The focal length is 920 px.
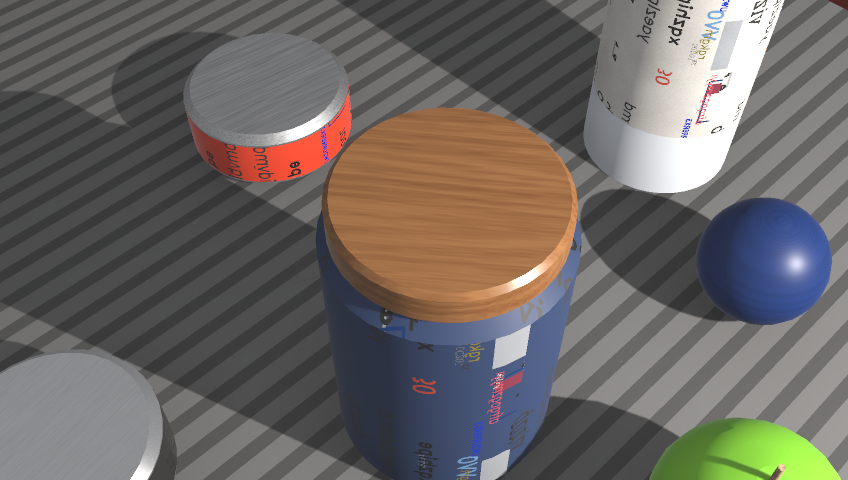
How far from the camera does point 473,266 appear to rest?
0.894ft

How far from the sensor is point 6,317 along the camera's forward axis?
424 mm

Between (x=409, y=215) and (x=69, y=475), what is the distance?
16.7cm

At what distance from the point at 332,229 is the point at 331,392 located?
0.450ft

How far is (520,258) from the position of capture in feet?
0.90

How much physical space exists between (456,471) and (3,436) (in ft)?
0.57

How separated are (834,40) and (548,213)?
34.9 centimetres

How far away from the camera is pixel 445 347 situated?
0.28 m

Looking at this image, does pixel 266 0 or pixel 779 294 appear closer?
pixel 779 294

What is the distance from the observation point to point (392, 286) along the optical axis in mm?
269

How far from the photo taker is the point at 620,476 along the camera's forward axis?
375 millimetres

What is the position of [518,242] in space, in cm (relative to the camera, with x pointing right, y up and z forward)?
(2.9, -0.1, 27.8)

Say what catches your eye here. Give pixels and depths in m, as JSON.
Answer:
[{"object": "jar", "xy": [447, 289], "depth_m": 0.267}]

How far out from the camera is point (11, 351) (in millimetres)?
412

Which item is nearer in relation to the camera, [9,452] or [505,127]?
[505,127]

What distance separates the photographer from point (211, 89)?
0.47m

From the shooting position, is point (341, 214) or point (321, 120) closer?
point (341, 214)

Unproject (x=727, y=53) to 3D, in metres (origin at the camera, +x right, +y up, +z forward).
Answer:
(0.132, 0.081, 0.400)
